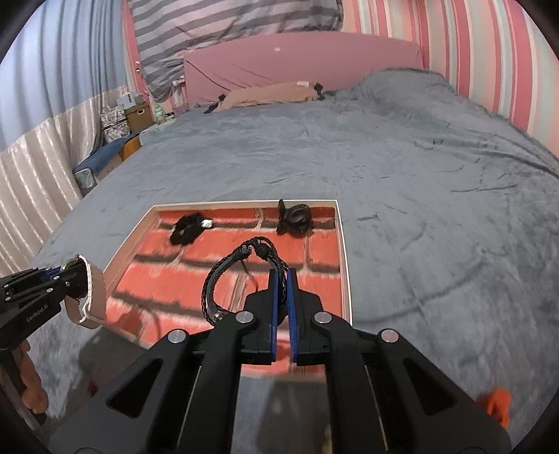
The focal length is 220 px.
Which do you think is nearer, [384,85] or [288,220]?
[288,220]

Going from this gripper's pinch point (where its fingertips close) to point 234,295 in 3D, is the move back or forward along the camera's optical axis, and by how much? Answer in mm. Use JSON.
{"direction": "forward", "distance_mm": 112}

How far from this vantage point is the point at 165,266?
284 millimetres

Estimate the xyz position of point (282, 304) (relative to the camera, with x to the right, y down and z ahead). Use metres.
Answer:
(0.001, 0.045, 0.112)

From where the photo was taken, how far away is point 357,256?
0.27 metres

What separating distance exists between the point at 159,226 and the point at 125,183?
1.173 ft

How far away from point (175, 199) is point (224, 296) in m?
0.29

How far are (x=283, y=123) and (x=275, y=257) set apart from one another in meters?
0.76

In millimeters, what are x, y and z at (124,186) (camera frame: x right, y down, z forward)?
(-486, -111, 542)

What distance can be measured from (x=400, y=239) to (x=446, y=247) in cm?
7.9

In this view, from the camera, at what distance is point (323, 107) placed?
38.95 inches

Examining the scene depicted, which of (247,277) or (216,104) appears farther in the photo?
(216,104)

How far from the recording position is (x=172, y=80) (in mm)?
1435

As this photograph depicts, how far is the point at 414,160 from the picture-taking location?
459 mm

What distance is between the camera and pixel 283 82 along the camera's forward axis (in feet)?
4.62

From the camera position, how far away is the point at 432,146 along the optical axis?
493 mm

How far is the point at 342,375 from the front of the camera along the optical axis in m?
0.05

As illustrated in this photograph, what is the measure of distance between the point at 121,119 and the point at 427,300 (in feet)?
7.36

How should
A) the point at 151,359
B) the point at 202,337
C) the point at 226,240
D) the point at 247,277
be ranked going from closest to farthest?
the point at 151,359, the point at 202,337, the point at 247,277, the point at 226,240

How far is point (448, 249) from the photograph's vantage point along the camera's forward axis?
0.799 ft

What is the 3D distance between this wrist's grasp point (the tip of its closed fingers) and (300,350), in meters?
0.07

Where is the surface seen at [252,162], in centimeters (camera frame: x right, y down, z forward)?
(-6.8, -14.9, 52.2)

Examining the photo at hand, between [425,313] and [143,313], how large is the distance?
1.124ft

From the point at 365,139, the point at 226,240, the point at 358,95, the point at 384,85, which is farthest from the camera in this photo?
the point at 358,95

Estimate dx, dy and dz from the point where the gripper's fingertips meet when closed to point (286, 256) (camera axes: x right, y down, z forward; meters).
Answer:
(0.008, 0.009, 0.151)

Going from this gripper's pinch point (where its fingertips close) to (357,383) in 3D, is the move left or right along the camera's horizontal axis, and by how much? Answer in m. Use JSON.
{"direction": "right", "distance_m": 0.019}

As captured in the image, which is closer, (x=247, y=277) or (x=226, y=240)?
(x=247, y=277)
